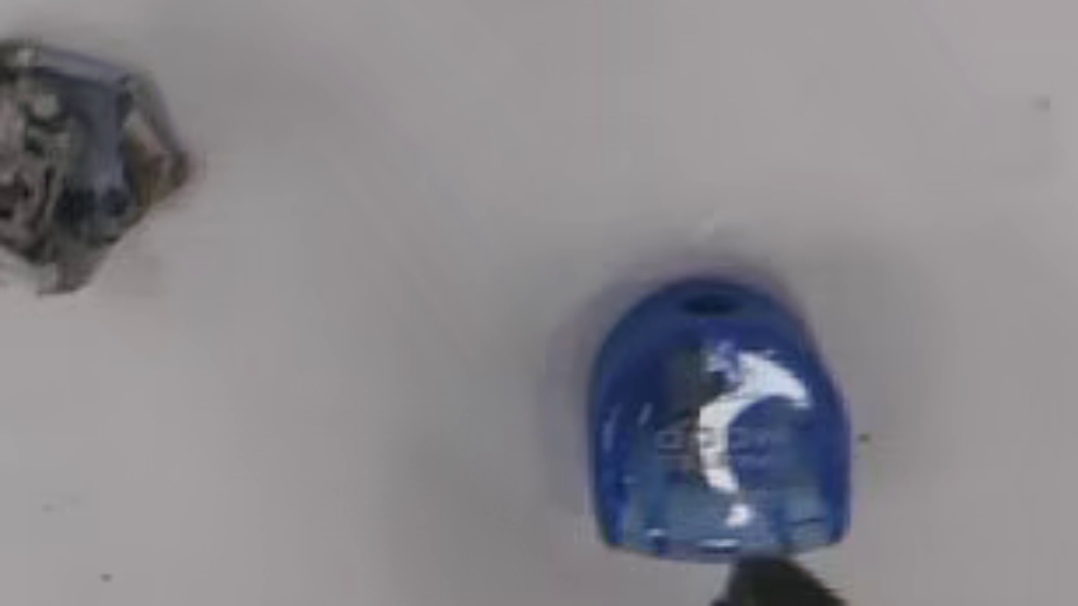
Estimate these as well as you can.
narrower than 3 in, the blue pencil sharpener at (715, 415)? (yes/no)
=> Yes
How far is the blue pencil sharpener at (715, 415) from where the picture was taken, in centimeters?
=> 24.6
